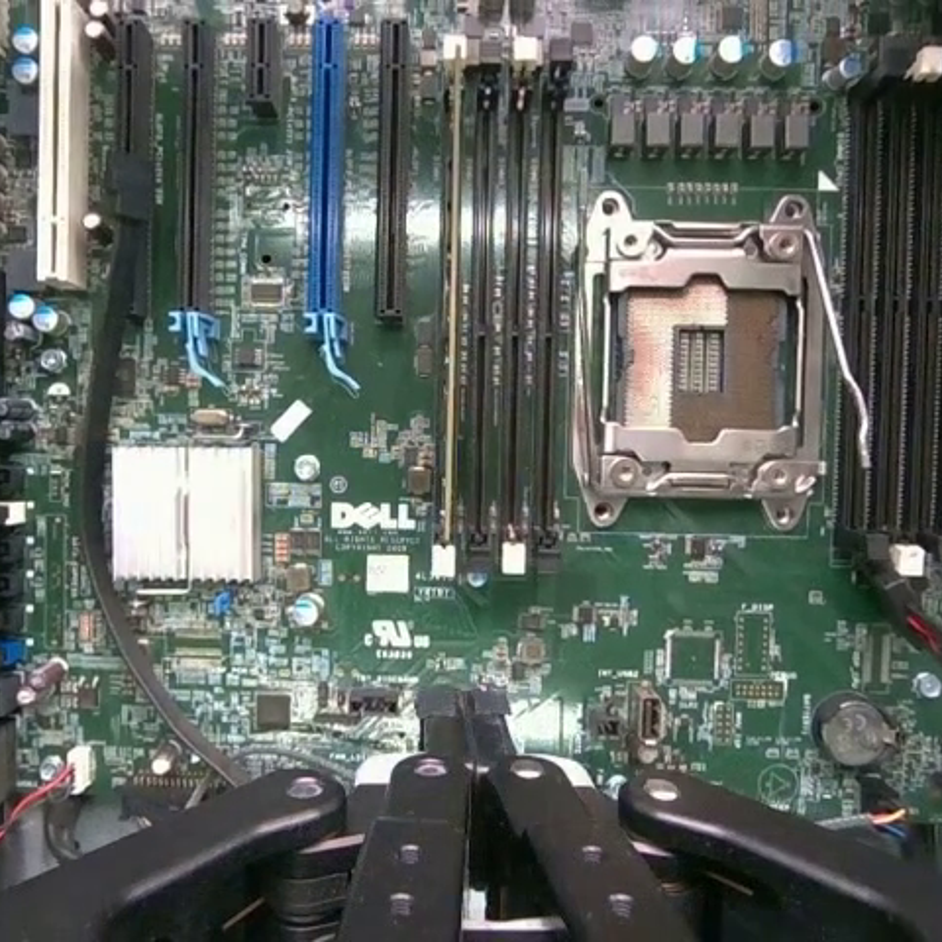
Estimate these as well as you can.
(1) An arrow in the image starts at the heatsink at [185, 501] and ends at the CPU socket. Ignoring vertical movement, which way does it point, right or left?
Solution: right
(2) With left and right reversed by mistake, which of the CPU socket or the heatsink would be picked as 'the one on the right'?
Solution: the heatsink
